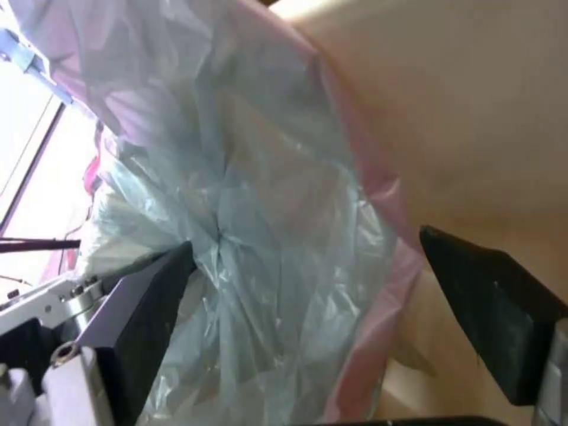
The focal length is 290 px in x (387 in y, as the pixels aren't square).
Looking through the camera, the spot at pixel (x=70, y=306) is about 14 cm away.
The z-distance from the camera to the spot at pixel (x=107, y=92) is 13 cm.
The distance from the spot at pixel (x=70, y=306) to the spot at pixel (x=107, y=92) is 8 cm.
